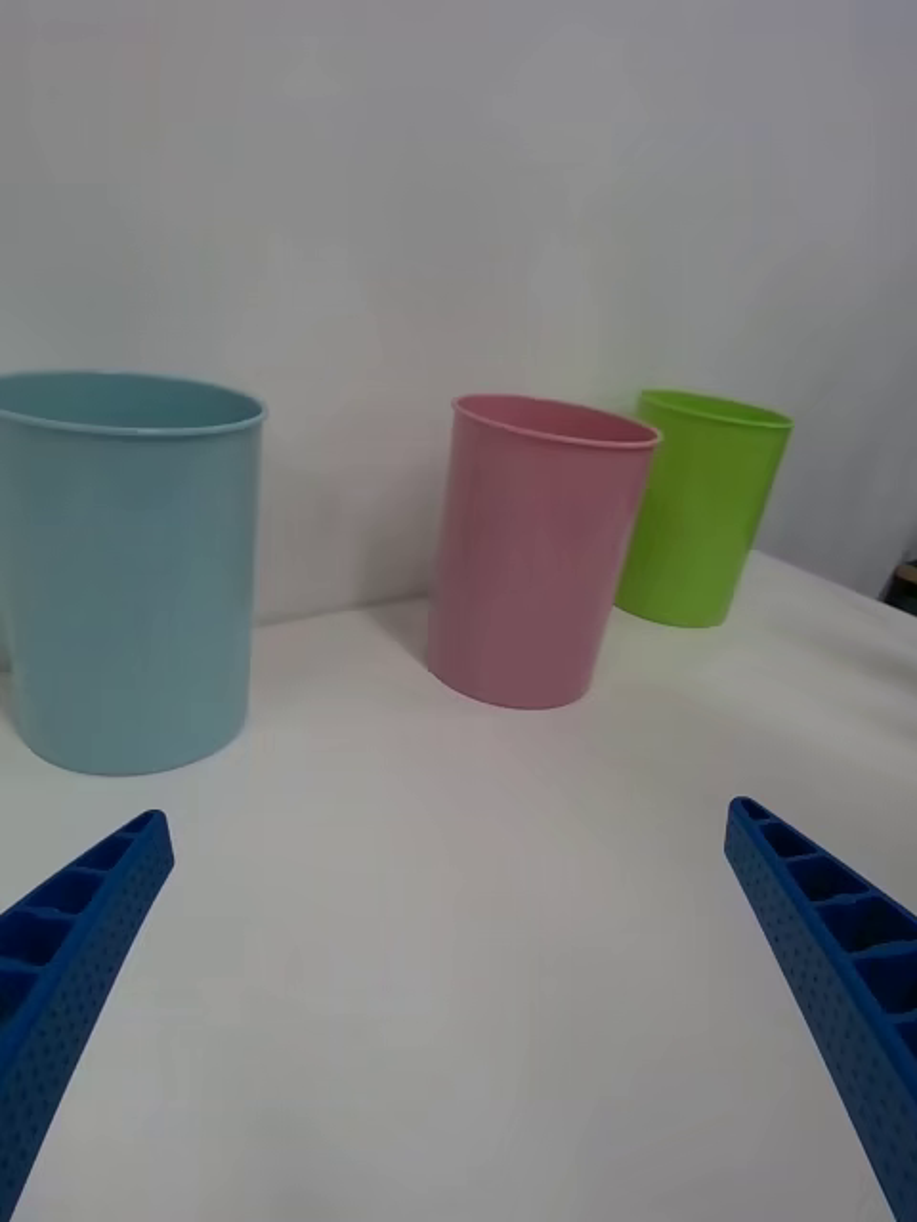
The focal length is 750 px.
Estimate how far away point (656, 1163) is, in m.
0.297
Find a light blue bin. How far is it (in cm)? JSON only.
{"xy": [127, 571], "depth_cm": 38.9}
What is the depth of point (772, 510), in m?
1.043
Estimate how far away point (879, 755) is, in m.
0.578
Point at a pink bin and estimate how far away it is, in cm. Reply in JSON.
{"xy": [537, 552], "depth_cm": 51.0}
